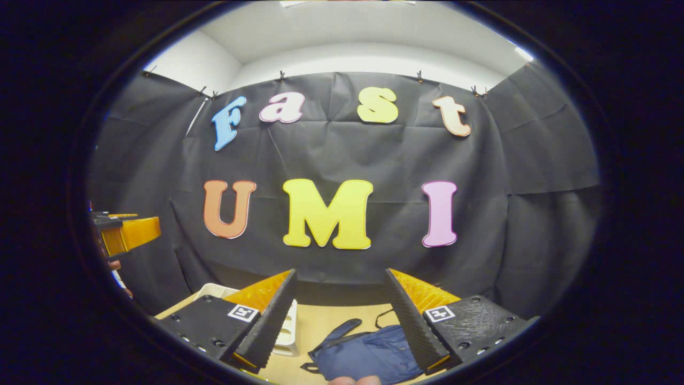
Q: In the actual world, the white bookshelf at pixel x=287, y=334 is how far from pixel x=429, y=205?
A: 69.8 cm
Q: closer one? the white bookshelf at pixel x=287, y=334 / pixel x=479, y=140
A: the white bookshelf at pixel x=287, y=334
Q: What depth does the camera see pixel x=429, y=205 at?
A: 63.3 cm
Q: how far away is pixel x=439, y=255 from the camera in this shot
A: 62.7 cm
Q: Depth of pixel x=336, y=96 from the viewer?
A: 70.0 cm
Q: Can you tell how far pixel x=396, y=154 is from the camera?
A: 66.2 cm
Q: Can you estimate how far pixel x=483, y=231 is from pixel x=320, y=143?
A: 86.8 cm
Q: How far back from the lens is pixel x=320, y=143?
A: 68.3 cm
